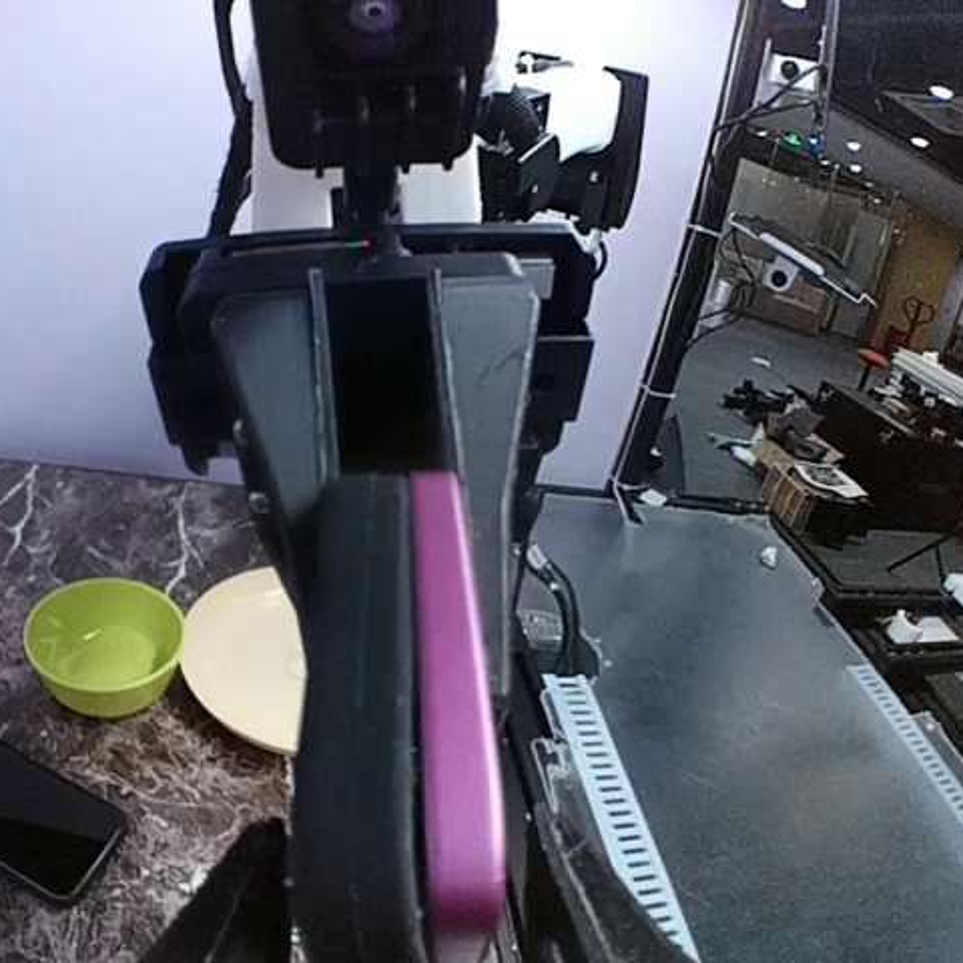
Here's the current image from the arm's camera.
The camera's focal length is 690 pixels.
| forward gripper travel left to the phone (centimetres) | 15.5 |
| the phone side relative to gripper (left/right) | left |
